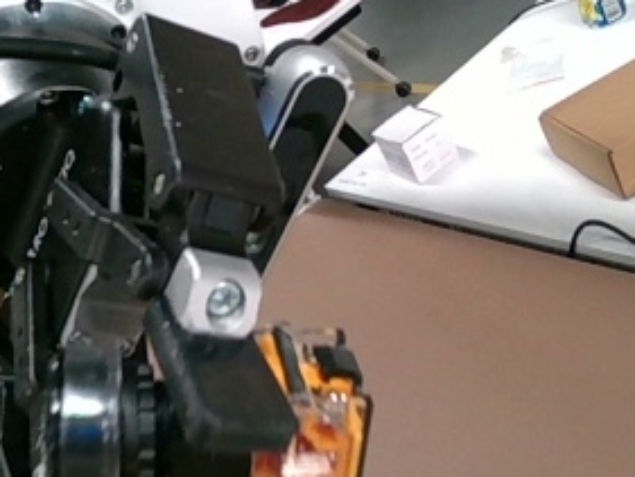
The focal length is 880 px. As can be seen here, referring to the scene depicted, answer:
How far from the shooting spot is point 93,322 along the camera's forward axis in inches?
9.75

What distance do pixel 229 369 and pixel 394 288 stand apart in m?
0.878

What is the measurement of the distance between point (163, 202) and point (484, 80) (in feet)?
4.090

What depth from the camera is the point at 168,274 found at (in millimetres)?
212

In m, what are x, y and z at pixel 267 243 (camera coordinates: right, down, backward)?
(-0.013, 0.001, -0.228)

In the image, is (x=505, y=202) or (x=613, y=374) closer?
(x=613, y=374)

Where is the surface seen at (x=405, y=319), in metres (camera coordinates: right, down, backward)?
(0.099, 0.093, -1.010)

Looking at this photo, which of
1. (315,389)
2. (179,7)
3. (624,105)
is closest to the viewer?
(315,389)

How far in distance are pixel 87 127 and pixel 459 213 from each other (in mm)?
909

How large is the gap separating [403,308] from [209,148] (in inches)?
32.70

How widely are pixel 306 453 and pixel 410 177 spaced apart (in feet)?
3.404

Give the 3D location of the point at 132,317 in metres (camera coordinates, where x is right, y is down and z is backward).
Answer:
(-0.050, 0.021, -0.234)

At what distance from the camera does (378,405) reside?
0.915m

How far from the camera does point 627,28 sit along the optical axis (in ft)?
4.357

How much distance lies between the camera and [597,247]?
37.58 inches

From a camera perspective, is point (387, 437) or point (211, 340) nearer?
point (211, 340)

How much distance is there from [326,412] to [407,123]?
3.454ft

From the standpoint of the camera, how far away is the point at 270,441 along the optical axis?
19.2 centimetres

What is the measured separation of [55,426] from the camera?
0.206 m

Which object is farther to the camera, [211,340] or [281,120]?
[281,120]

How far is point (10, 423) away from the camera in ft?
0.942

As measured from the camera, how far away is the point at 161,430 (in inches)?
8.22

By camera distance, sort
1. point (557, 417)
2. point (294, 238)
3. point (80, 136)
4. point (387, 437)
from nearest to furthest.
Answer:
point (80, 136), point (557, 417), point (387, 437), point (294, 238)
